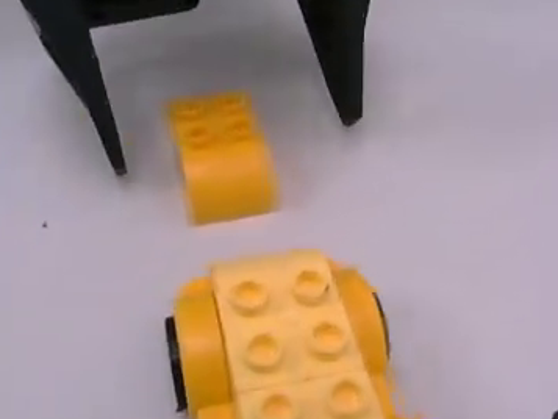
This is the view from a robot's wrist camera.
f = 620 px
Seen from the camera, the yellow block at column 230, row 182 lies at a depth of 222 millimetres.
Seen from the camera, the black wheel at column 171, row 325 lies at a depth of 170 millimetres.
The true width of the yellow block at column 230, row 182 is 31 millimetres.
The actual distance between the yellow block at column 230, row 182 and the black wheel at column 171, row 325 is close to 70 millimetres.
